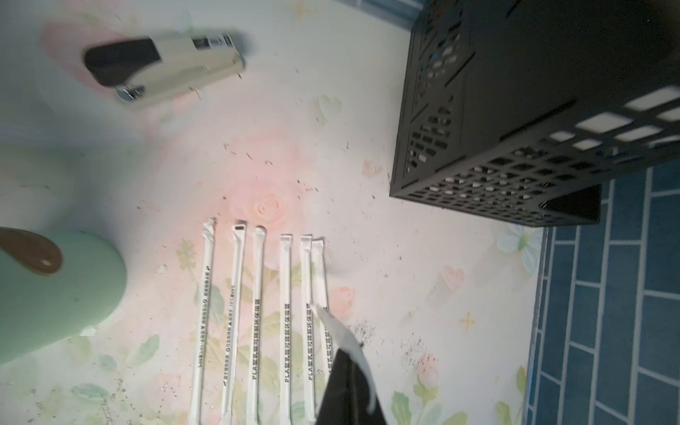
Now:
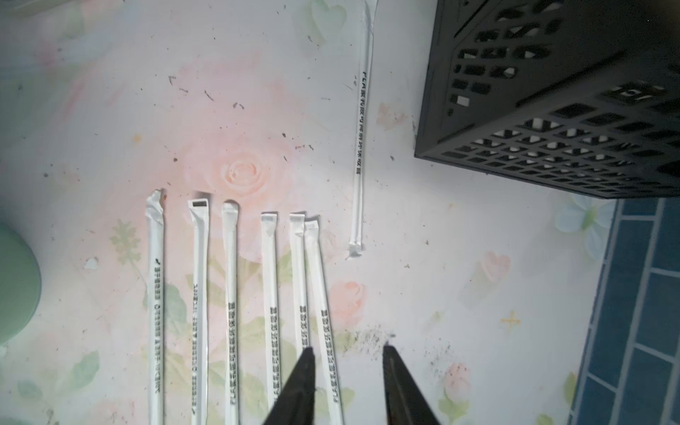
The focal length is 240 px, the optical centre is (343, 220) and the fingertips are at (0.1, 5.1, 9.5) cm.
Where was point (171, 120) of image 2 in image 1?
[223, 172]
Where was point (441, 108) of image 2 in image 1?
[404, 165]
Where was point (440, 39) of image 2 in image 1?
[406, 118]
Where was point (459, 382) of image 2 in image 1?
[429, 370]
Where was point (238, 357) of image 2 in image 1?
[259, 342]
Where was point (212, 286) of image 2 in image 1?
[244, 287]
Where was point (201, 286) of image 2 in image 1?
[236, 287]
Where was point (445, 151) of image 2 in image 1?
[408, 193]
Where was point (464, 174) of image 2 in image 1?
[426, 208]
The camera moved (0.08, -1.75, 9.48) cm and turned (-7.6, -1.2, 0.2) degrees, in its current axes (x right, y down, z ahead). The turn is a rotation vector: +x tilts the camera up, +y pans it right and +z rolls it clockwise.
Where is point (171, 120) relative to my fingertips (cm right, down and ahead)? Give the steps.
Match in image 1: (223, 172)
Lens distortion: small
With the camera's turn undone = (223, 172) rotated by (7.6, 1.2, -0.2) degrees = (225, 139)
Parallax in x = 225 − 171 = 54 px
Pixels from centre = 225 − 343 = -118 px
Depth = (focal length × move right − pixels from centre × move ahead) ÷ parallax = (240 × 0.08 − (-118) × 9.48) ÷ 54 = (19.2 − (-1118.64)) ÷ 54 = 1137.84 ÷ 54 = 21.1 cm
Right of the camera ≈ -15.2 cm
Down from the camera ≈ -8.2 cm
Offset = (right, down, depth) − fingertips = (-15.2, -8.2, 21.1) − (0.1, 5.1, 9.5) = (-15.3, -13.3, 11.6) cm
Between the fingers? no
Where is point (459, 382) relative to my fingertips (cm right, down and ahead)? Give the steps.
Match in image 1: (429, 370)
Lens distortion: small
With the camera's turn undone = (429, 370) rotated by (7.6, 1.2, -0.2) degrees = (429, 330)
Parallax in y = 330 − 382 = -52 px
Pixels from centre = 330 − 220 = 110 px
Depth = (focal length × move down − pixels from centre × move ahead) ÷ parallax = (240 × (-1.75) − 110 × 9.48) ÷ (-52) = (-420 − 1042.8) ÷ (-52) = -1462.8 ÷ (-52) = 28.1 cm
Right of the camera ≈ 13.6 cm
Down from the camera ≈ 17.8 cm
Offset = (right, down, depth) − fingertips = (13.6, 17.8, 28.1) − (0.1, 5.1, 9.5) = (13.5, 12.7, 18.6) cm
Between the fingers? no
